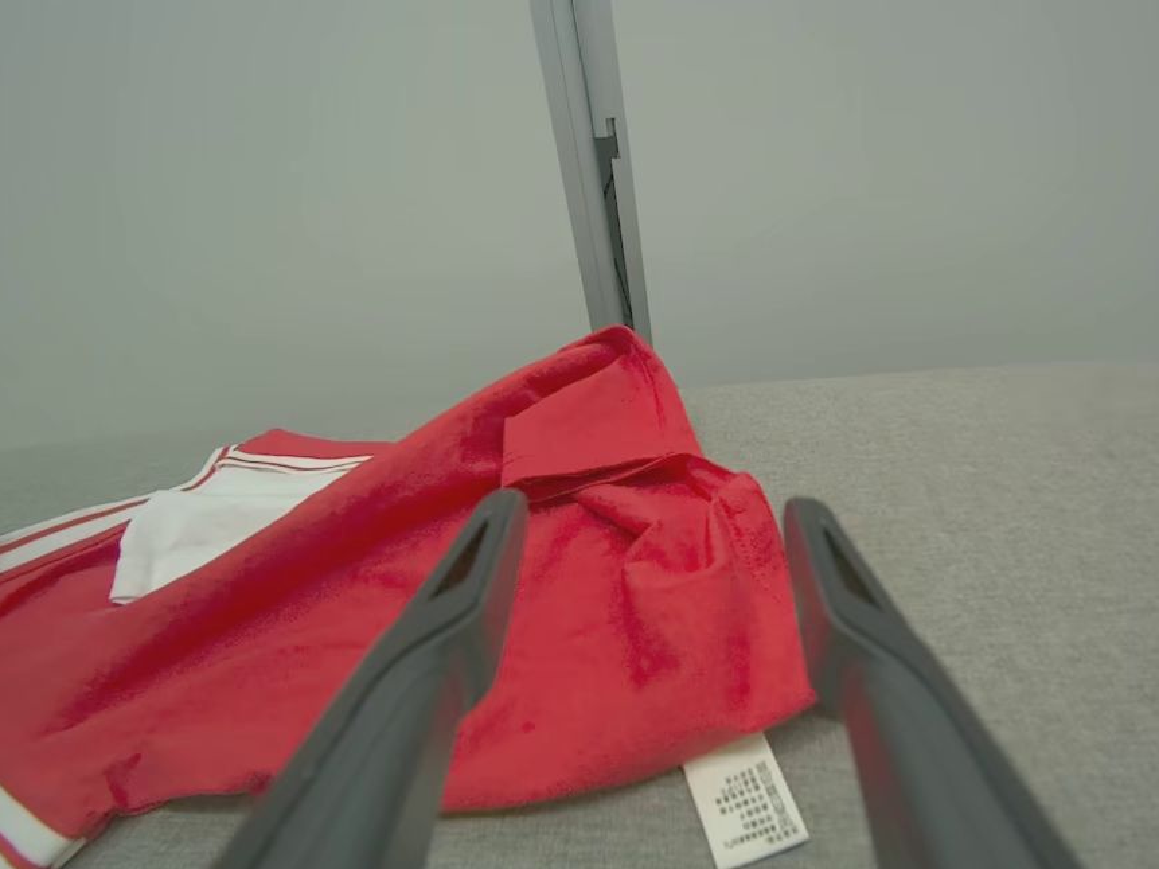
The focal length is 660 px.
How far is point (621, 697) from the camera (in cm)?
19.2
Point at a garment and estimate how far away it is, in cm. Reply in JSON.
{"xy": [342, 606], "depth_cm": 25.0}
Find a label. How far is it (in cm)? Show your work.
Position in the image: (744, 802)
Edge pixels: (701, 820), (787, 785)
Apparent span = sqrt((787 - 701)^2 + (820 - 785)^2) = 93 px
Real span ≈ 2.5 cm
Depth = focal length * real span / apparent span = 660 * 2.5 / 93 = 17.7 cm
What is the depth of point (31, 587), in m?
0.28
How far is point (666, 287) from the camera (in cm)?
66.4
